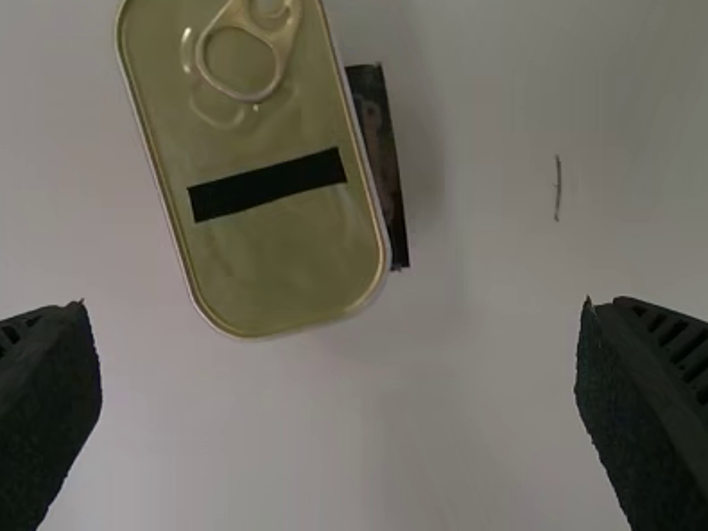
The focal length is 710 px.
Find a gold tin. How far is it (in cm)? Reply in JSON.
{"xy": [237, 87], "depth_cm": 18.7}
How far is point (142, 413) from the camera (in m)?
0.245
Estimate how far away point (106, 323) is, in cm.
23.9
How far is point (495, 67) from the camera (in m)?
0.240
